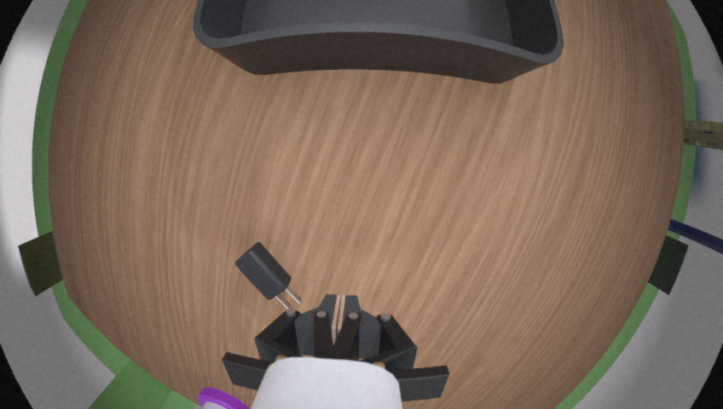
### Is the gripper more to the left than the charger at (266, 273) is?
Nope.

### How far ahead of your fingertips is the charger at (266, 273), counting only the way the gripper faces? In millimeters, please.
~37 millimeters.

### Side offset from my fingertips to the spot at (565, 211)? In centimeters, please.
21.0 centimeters right.

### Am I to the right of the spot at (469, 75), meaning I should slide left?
Nope.

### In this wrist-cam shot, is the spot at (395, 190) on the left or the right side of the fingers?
Right.

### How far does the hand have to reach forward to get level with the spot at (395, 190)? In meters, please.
~0.055 meters.

